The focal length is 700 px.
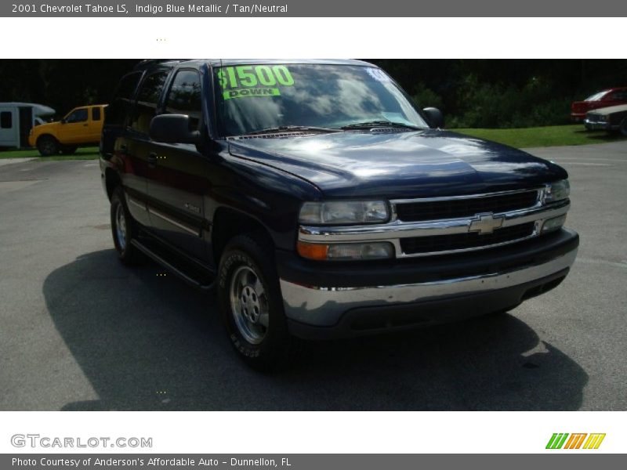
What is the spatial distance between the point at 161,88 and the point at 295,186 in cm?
270

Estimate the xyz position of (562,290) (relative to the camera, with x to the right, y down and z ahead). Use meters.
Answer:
(2.07, 0.46, 5.82)

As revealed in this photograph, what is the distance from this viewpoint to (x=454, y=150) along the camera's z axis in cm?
436

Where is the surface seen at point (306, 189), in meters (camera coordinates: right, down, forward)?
(-0.04, -0.24, 3.68)

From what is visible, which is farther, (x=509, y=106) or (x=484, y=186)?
(x=509, y=106)

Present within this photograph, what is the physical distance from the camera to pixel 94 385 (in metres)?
4.11

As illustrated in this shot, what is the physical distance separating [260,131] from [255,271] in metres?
1.19

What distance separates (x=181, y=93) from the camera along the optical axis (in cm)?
551

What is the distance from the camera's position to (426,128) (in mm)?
5355

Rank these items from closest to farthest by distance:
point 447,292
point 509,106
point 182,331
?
1. point 447,292
2. point 182,331
3. point 509,106

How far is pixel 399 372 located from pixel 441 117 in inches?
96.5

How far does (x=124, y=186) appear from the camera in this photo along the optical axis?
6703 mm

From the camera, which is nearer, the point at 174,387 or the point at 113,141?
the point at 174,387

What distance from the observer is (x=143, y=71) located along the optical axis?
6.67 meters

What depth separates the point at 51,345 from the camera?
484 centimetres

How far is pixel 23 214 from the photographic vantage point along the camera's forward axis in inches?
430

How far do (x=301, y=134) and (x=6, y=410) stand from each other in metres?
2.46

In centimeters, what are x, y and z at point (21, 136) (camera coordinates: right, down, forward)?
(-1413, -476, 3391)

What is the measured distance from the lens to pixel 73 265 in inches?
284

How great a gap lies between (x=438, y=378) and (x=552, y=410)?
0.68 meters

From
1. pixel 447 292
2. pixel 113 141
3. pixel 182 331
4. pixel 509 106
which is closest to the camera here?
pixel 447 292

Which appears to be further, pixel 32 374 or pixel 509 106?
pixel 509 106

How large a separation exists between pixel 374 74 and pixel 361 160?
185cm
